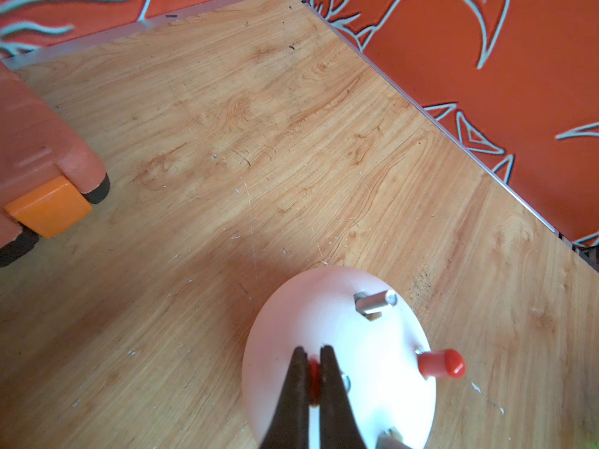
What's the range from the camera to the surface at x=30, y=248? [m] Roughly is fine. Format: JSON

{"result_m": 0.19}

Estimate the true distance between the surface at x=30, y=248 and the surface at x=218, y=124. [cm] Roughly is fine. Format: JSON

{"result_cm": 18}

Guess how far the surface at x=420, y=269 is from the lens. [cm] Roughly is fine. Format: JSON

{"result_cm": 29}

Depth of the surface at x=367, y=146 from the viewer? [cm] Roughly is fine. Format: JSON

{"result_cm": 34}

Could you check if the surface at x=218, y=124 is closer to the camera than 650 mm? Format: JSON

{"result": true}

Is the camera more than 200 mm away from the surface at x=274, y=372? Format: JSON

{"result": false}

